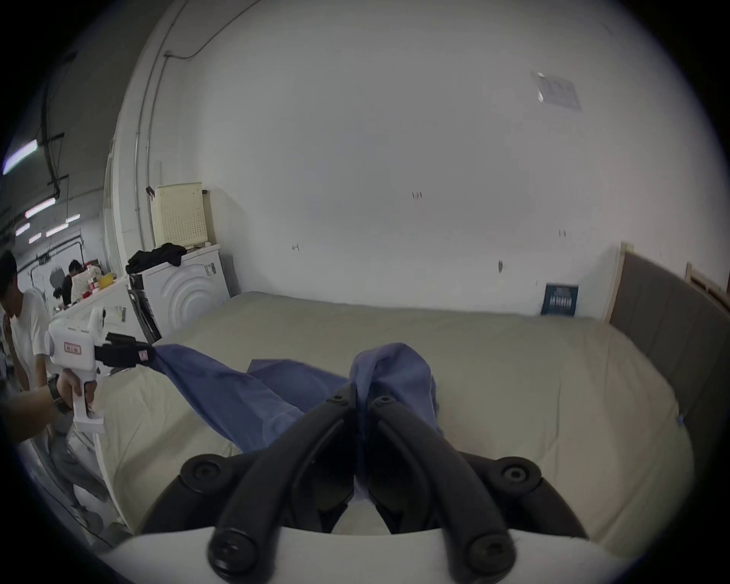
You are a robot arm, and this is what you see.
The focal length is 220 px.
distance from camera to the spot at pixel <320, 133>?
Estimated at 815 mm.
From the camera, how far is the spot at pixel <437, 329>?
About 709 mm.
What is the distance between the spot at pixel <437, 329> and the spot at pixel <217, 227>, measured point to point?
Close to 1594 mm.
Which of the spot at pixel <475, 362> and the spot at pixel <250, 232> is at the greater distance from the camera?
It's the spot at pixel <250, 232>.
